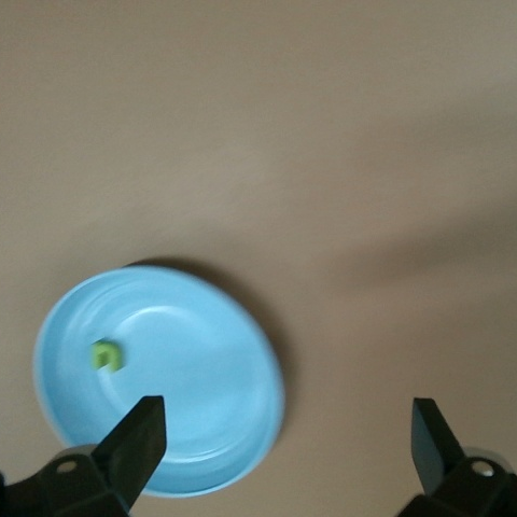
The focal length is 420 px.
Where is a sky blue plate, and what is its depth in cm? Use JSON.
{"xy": [198, 414], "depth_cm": 35.0}
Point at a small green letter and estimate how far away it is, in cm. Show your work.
Position in the image: (105, 353)
Opposite edges: (91, 355), (124, 355)
Apparent span = 124 - 91 = 33 px
Physical span: about 2.6 cm
Depth = focal length * physical span / apparent span = 420 * 2.6 / 33 = 33.1 cm
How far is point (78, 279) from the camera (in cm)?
33.8
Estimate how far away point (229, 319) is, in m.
0.322
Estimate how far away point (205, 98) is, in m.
0.293
